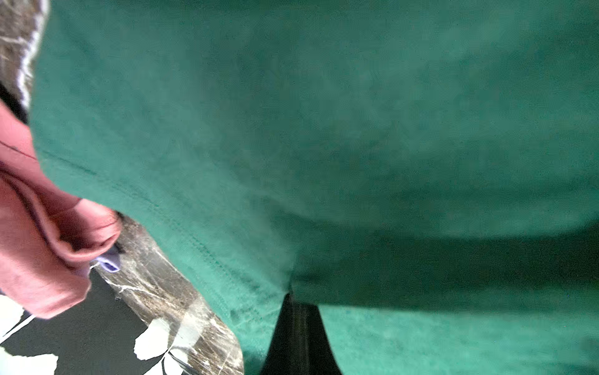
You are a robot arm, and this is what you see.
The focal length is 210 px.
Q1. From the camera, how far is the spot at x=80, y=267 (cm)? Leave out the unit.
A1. 14.1

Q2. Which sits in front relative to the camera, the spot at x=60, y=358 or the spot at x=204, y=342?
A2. spot at x=204, y=342

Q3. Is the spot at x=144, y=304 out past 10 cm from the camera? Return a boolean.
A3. true

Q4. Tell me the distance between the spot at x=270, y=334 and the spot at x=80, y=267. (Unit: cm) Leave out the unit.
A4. 13.5

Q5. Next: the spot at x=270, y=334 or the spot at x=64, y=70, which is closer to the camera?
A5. spot at x=64, y=70

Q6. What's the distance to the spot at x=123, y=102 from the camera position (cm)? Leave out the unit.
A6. 7.4

